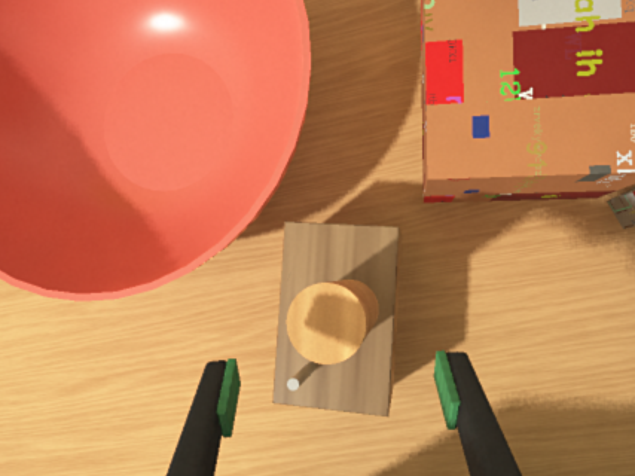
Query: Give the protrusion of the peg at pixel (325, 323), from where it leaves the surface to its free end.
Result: 53 mm
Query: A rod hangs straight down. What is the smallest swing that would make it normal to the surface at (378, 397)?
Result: 0 deg
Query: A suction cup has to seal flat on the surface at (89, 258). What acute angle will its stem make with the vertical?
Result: 58 deg
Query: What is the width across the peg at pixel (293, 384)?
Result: 4 mm
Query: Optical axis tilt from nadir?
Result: 12 deg
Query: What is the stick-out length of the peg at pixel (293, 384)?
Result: 30 mm
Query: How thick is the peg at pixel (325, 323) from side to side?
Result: 23 mm
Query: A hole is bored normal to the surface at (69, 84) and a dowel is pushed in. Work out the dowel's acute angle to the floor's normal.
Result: 38 deg
